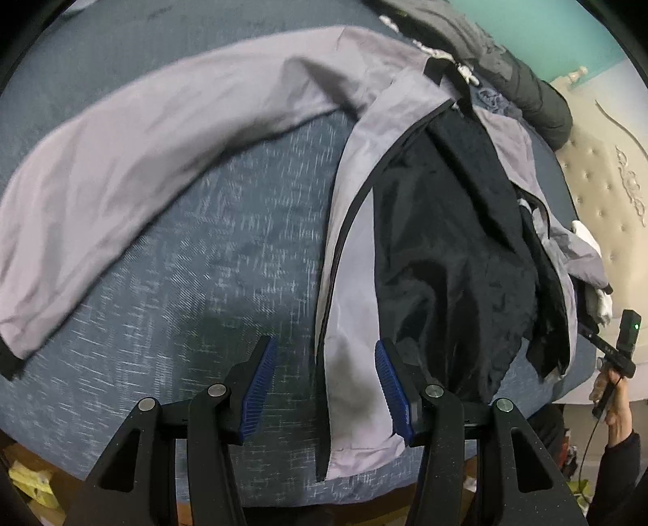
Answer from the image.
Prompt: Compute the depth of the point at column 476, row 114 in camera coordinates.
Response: 0.380 m

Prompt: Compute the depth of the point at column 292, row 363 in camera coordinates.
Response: 0.169 m

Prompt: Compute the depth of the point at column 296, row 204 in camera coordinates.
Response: 0.197 m

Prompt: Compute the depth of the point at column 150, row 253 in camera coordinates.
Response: 0.143 m

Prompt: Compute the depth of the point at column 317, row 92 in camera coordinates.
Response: 0.209 m

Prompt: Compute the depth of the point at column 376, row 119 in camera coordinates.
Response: 0.217 m

